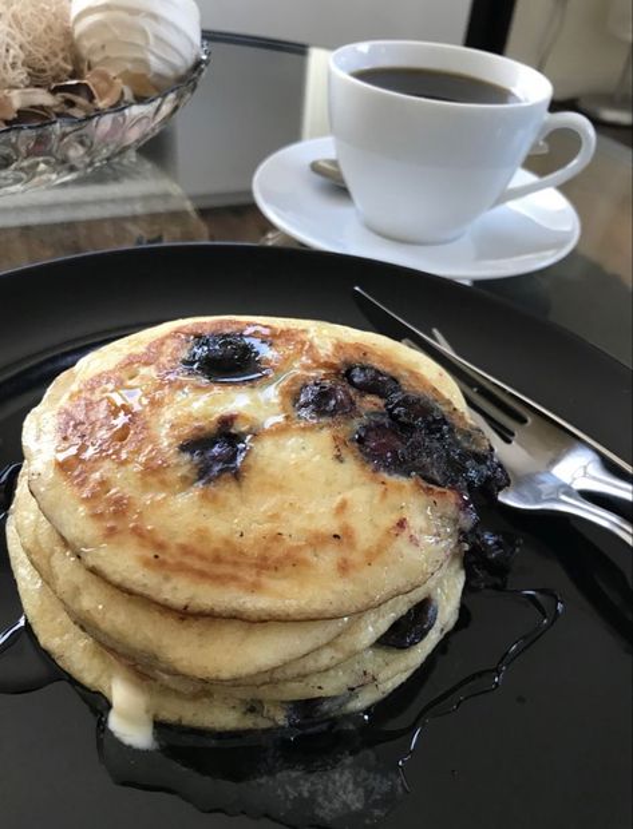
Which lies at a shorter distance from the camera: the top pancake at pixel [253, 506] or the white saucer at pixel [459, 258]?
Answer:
the top pancake
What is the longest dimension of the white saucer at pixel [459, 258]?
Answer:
about 5.4 inches
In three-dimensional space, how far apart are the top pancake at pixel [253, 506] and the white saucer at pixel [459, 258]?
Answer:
about 9.0 inches
